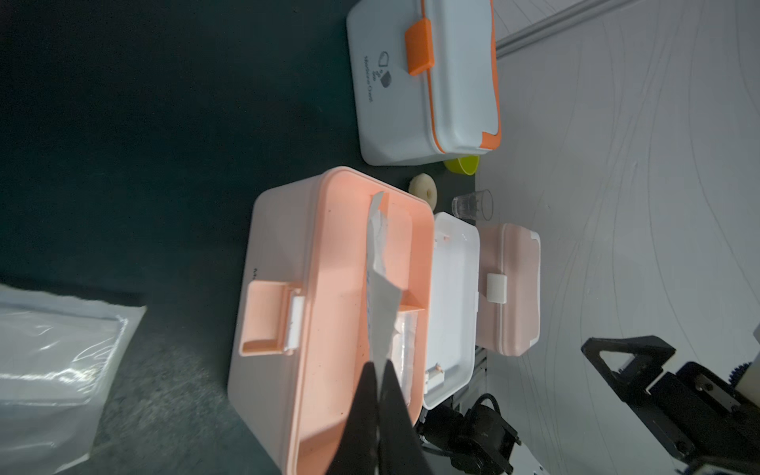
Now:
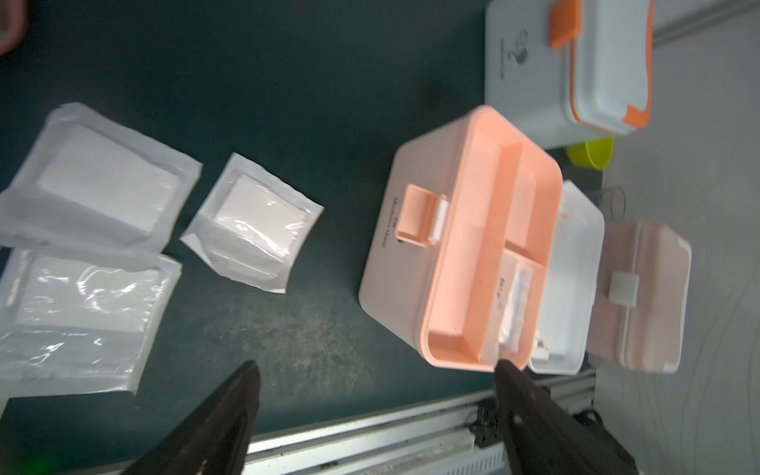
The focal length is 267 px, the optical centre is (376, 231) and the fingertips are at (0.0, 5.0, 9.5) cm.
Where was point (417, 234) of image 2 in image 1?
[274, 337]
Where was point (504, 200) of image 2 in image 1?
[378, 256]
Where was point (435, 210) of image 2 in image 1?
[289, 310]
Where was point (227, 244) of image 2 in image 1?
out of view
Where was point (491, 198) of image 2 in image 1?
[364, 255]
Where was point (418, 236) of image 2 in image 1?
[274, 340]
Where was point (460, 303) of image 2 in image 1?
[343, 382]
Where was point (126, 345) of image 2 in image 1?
out of view
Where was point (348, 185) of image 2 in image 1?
[188, 260]
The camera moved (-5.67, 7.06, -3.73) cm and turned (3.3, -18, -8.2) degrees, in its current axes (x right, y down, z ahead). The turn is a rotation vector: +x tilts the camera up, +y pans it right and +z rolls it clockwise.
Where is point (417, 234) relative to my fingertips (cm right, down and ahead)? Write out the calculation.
Same point in image 1: (274, 337)
Lens distortion: small
With the camera's turn undone = (274, 337) rotated by (-3.3, 18, 8.2) degrees = (347, 338)
Parallax in y = 338 - 234 = 104 px
Pixels from centre = 338 - 231 = 107 px
Depth = (focal length · move down - pixels from centre · move ahead) / parallax = (267 · 7.06 - 107 · (-3.73)) / 104 = (1885.02 - (-399.11)) / 104 = 2284.13 / 104 = 22.0 cm
Right of the camera = (x - centre x) · depth / focal length = (417 - 376) · 22.0 / 267 = 3.4 cm
Down from the camera = (y - centre y) · depth / focal length = (234 - 231) · 22.0 / 267 = 0.2 cm
From the fingertips = (right, down, depth) - fingertips = (3.4, 0.2, 22.0) - (0.0, 5.0, 9.5) = (3.4, -4.8, 12.5) cm
Is that point where the fingertips would close? no
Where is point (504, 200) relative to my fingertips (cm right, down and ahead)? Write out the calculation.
Same point in image 1: (378, 256)
Lens distortion: small
With the camera's turn undone = (378, 256) rotated by (-3.3, 18, 8.2) degrees = (460, 280)
Parallax in y = 280 - 200 = 80 px
Pixels from centre = 280 - 231 = 49 px
Depth = (focal length · move down - pixels from centre · move ahead) / parallax = (267 · 7.06 - 49 · (-3.73)) / 80 = (1885.02 - (-182.77)) / 80 = 2067.79 / 80 = 25.8 cm
Right of the camera ≈ 12.5 cm
Down from the camera ≈ -2.8 cm
From the fingertips = (right, down, depth) - fingertips = (12.5, -2.8, 25.8) - (0.0, 5.0, 9.5) = (12.5, -7.8, 16.3) cm
Is that point where the fingertips would close? no
